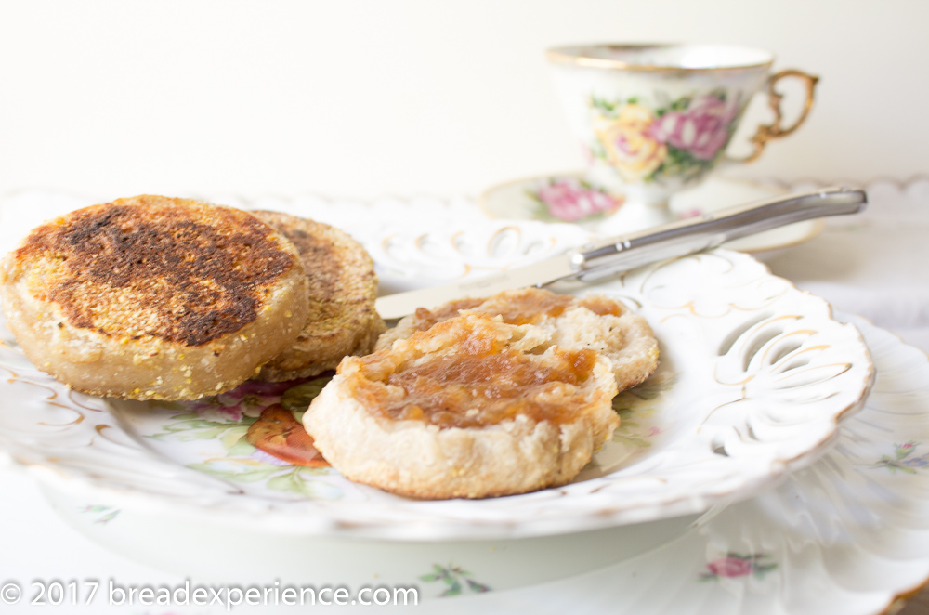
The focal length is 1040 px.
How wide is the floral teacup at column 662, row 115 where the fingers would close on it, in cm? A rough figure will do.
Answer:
Best guess: 10 centimeters.
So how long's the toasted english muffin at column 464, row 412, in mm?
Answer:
77 millimeters end to end.
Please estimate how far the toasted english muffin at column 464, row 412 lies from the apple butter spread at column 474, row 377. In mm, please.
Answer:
Looks like 16 millimeters.
